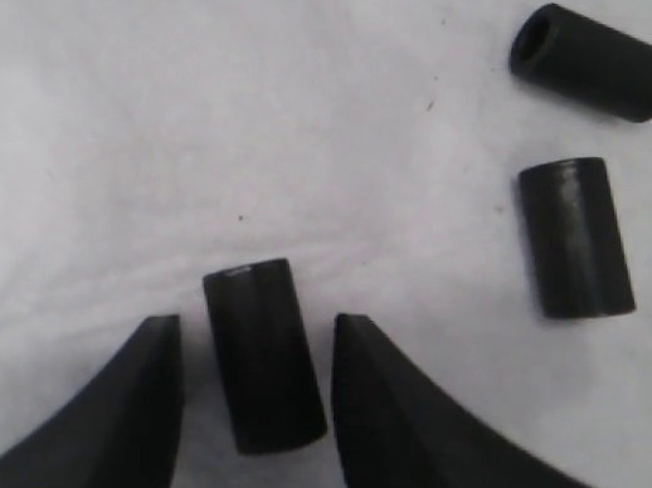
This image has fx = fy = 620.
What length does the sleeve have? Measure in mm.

around 32 millimeters

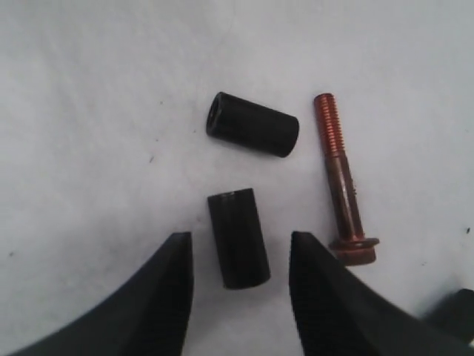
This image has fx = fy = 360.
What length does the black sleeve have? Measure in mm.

around 33 millimeters

